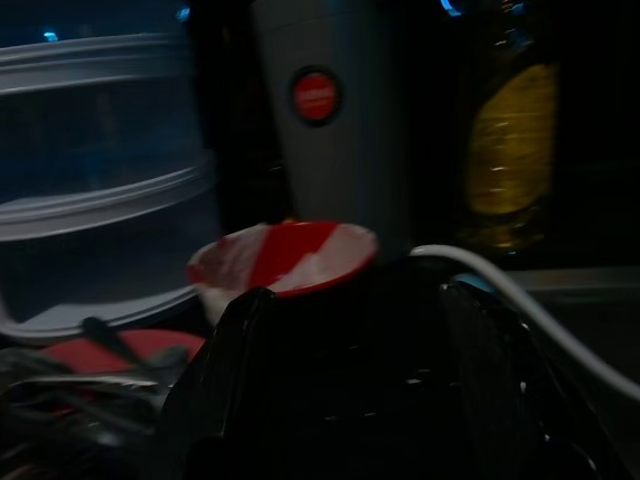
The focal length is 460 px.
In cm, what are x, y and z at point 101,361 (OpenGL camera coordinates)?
(-14.4, -8.0, -29.6)

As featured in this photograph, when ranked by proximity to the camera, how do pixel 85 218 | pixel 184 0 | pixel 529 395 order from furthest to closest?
pixel 184 0
pixel 85 218
pixel 529 395

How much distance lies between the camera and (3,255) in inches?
14.17

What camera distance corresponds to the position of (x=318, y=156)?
1.260ft

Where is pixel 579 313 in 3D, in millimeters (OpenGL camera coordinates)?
(226, -64, -397)

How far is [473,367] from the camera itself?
0.09 metres

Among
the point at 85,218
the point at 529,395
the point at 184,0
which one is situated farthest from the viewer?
the point at 184,0

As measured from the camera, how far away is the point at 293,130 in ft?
1.27

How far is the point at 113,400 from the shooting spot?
25.7 centimetres

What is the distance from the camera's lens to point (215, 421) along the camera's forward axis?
64 mm

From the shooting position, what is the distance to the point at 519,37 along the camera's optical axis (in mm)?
379

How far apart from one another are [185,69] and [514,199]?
32.3cm

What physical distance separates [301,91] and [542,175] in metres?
0.24

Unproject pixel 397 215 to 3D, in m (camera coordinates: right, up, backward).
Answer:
(0.070, 0.023, -0.412)

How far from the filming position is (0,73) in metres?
0.30

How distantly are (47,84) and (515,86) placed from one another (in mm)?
373

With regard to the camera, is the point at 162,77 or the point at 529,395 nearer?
the point at 529,395

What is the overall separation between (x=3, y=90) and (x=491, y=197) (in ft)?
1.34

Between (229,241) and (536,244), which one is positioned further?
(536,244)

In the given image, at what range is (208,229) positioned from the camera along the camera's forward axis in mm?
493

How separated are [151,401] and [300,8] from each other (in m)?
0.29

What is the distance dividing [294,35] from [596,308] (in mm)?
344

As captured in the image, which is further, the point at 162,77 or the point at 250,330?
the point at 162,77
